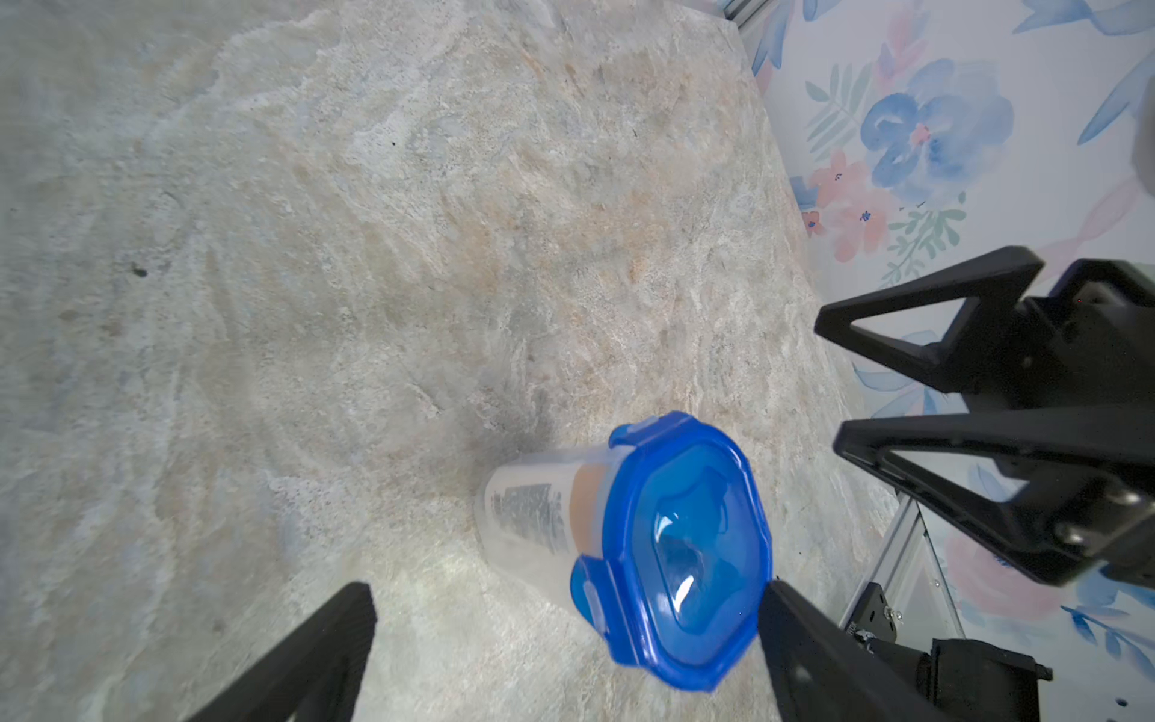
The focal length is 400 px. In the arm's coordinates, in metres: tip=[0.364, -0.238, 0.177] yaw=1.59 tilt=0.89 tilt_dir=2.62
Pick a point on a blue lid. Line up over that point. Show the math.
Blue lid: at (671, 592)
Going straight down, the gripper lands at: (414, 531)
Error right in the picture ≈ 0.057 m
Error up in the picture ≈ -0.011 m
Picture right, in the arm's axes = (cos(yaw), sin(yaw)) = (cos(1.59), sin(1.59)) = (-0.019, 1.000)
Picture up, in the arm's axes = (-sin(yaw), cos(yaw)) = (-1.000, -0.019)
Move = error right × picture right + error up × picture up = 0.057 × (-0.019, 1.000) + (-0.011) × (-1.000, -0.019) = (0.010, 0.057) m
New position = tip + move = (0.364, -0.238) + (0.010, 0.057) = (0.374, -0.181) m
Distance to move = √(0.010² + 0.057²) = 0.058 m
Lined up before moving (within 0.02 m)? 0.058 ≥ 0.02, so no
